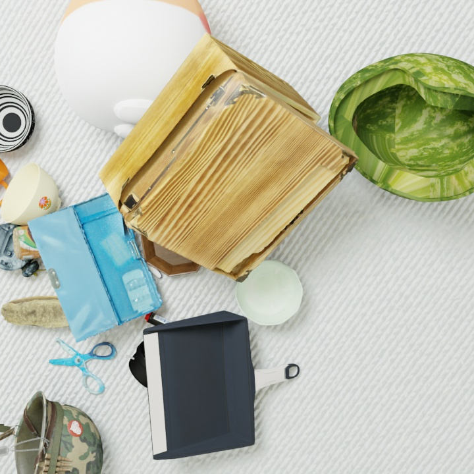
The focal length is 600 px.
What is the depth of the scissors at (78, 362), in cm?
114.8
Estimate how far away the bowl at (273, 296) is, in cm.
107.1
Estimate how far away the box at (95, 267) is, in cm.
106.5
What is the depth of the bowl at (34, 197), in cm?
110.2
